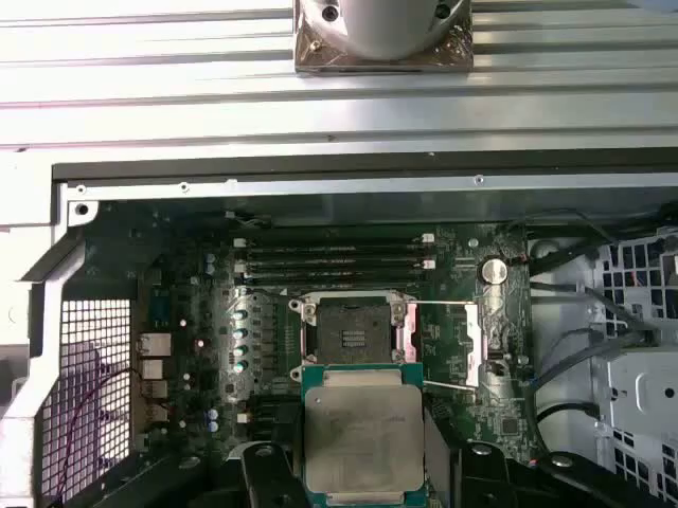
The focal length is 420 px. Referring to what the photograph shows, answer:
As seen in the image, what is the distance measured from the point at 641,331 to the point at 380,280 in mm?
180

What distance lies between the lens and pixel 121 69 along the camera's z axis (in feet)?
1.246

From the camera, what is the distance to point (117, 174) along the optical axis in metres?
0.199

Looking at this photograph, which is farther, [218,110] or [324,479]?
[218,110]

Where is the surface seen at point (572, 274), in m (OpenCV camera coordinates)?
(0.200, 0.014, 0.354)

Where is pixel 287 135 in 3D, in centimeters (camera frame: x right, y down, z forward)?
(-4.4, -11.0, 37.5)

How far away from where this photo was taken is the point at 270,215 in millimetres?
319

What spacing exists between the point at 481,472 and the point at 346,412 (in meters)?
0.064

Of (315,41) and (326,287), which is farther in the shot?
(315,41)

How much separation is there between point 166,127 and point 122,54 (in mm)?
81

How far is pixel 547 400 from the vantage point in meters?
0.342

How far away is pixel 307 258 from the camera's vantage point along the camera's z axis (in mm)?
341

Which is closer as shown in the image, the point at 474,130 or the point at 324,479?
the point at 324,479

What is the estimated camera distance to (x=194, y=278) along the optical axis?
1.120 ft

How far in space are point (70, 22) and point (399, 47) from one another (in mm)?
300

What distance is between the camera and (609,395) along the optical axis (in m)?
0.252

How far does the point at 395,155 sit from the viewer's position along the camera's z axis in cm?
19.6

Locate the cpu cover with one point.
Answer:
[474,350]
